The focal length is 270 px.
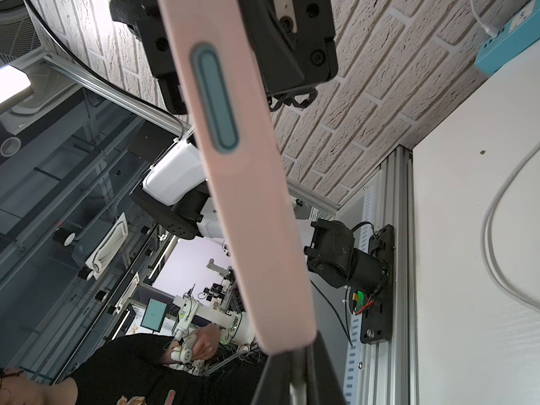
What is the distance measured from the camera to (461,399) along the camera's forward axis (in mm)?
264

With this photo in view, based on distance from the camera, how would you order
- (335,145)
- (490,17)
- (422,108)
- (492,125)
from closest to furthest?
1. (492,125)
2. (490,17)
3. (422,108)
4. (335,145)

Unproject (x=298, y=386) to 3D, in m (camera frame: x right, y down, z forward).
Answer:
(0.009, 0.050, 0.080)

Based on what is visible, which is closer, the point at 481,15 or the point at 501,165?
the point at 501,165

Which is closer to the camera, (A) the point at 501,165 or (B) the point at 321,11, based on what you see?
(B) the point at 321,11

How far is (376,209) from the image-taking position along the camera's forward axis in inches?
23.96

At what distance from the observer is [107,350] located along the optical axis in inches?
34.39

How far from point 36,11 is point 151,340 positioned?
876 millimetres

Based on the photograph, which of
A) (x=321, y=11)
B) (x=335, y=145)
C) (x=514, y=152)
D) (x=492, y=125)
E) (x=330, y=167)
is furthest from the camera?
(x=330, y=167)

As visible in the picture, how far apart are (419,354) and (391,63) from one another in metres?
0.472

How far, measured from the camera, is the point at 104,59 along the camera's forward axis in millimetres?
732

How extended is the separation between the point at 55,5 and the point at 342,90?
0.677 metres

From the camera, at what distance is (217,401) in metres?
0.847

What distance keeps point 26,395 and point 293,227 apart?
94.2 cm

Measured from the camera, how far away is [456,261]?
0.335m

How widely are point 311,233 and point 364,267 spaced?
0.106 m

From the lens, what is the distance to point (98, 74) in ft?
2.546

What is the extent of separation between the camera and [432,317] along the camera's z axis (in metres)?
0.339

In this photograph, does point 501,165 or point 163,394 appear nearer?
point 501,165

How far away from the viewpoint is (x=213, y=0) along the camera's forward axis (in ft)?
0.196

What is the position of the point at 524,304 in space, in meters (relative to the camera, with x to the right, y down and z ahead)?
(0.239, 0.089, 0.230)

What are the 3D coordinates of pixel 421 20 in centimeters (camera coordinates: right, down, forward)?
(26.5, -29.7, 43.6)

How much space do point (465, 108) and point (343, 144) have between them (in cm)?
28.6
